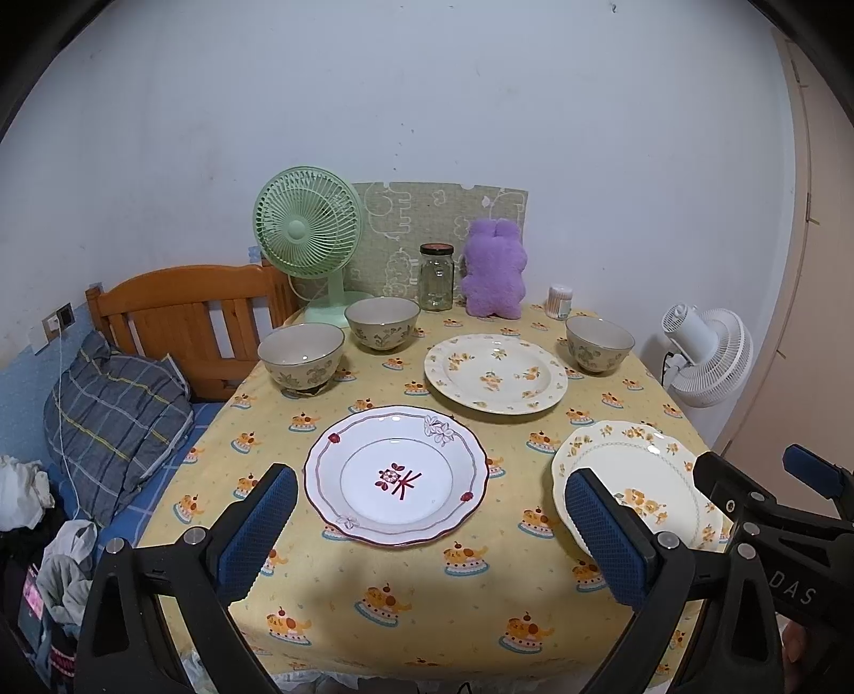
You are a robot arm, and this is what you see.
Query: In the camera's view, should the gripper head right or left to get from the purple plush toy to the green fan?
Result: left
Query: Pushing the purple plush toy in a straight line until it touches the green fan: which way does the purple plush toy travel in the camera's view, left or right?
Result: left
